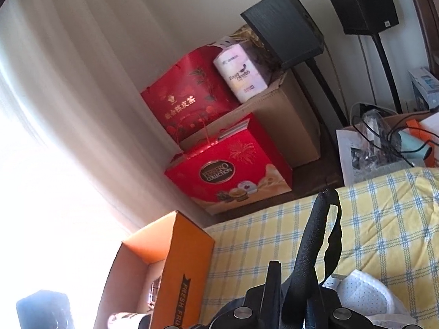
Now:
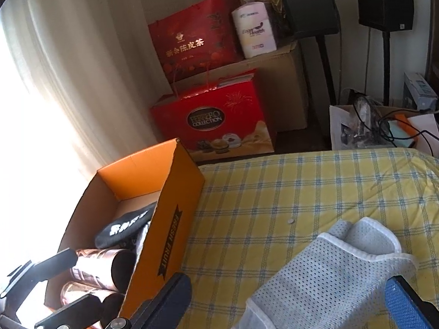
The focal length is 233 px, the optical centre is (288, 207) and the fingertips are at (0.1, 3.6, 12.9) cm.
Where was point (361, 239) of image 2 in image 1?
[349, 297]
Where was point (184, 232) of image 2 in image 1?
[197, 296]
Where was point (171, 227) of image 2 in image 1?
[180, 296]
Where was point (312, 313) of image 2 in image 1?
out of view
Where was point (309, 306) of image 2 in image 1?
out of view
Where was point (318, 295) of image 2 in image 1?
out of view
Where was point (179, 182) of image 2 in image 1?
[183, 252]
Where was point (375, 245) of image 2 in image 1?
[365, 302]
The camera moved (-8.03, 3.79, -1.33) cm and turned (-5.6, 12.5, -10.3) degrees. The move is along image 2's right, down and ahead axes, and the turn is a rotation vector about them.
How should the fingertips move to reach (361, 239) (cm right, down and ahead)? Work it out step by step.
Match in image 1: (349, 297)
Lens distortion: small
With the camera's turn undone = (349, 297) rotated by (5.6, -12.5, 10.3) degrees = (282, 274)
Disparity in x = 282 - 361 = -79 px
Pixels from centre = 282 - 288 = -6 px
Depth = (focal length * move right - pixels from centre * move ahead) / disparity = (233 * (-8.03) - (-6) * (-1.33)) / (-79) = (-1870.99 - 7.98) / (-79) = -1878.97 / (-79) = 23.8 cm
Right of the camera ≈ 7.7 cm
Down from the camera ≈ 3.4 cm
Offset = (right, down, depth) - fingertips = (7.7, 3.4, 23.8) - (0.1, 3.6, 12.9) = (7.6, -0.2, 10.9) cm
Would the fingertips close on that exact spot? no
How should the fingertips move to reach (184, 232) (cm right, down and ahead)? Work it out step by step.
Match in image 1: (197, 296)
Lens distortion: too large to triangulate
Depth by eye ≈ 30.5 cm
Right of the camera ≈ -14.6 cm
Down from the camera ≈ 3.5 cm
Offset = (right, down, depth) - fingertips = (-14.6, 3.5, 30.5) - (0.1, 3.6, 12.9) = (-14.7, -0.1, 17.6) cm
Would the fingertips close on that exact spot? no
